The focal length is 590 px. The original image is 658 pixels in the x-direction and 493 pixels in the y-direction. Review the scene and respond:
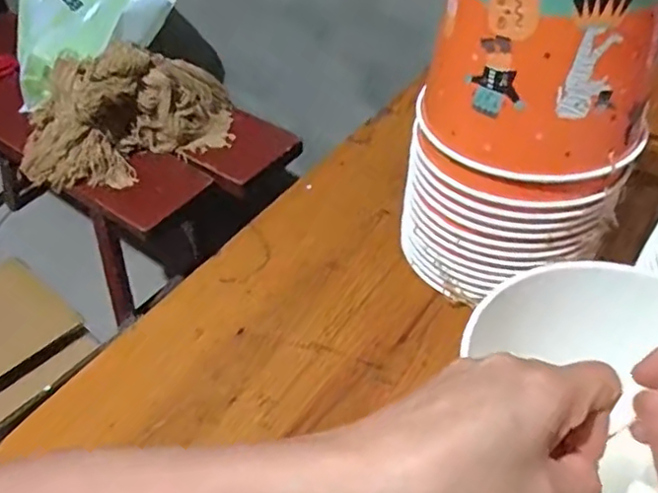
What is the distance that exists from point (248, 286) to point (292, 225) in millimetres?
88

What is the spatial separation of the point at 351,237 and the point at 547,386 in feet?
1.151

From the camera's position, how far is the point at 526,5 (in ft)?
1.152

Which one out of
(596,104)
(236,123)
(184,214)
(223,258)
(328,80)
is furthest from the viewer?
(328,80)

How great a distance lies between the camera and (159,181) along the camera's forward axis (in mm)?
984

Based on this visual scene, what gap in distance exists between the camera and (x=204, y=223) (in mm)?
990

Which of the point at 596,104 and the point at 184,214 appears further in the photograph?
the point at 184,214

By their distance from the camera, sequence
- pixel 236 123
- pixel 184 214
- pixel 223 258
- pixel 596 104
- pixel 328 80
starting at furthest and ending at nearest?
pixel 328 80
pixel 236 123
pixel 184 214
pixel 223 258
pixel 596 104

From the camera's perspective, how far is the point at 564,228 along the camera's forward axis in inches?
17.50

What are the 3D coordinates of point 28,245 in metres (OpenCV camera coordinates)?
(-0.880, -0.004, 1.674)

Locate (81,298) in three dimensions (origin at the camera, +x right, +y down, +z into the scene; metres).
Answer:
(-0.795, 0.166, 1.848)

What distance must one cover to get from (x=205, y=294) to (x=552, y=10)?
1.140ft

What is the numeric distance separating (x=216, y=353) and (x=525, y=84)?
1.009 ft

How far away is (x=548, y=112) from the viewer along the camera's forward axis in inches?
15.14

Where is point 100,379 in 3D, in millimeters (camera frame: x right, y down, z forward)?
(-186, 108, 469)

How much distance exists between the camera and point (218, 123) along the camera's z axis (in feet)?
3.397

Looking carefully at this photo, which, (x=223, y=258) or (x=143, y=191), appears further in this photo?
(x=143, y=191)

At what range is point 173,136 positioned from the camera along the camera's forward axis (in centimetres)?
99.6

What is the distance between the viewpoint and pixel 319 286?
53.5cm

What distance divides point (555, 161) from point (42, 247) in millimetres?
1642

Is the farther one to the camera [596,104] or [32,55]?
[32,55]

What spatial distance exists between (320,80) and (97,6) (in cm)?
45.3

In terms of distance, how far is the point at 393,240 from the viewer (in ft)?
1.905
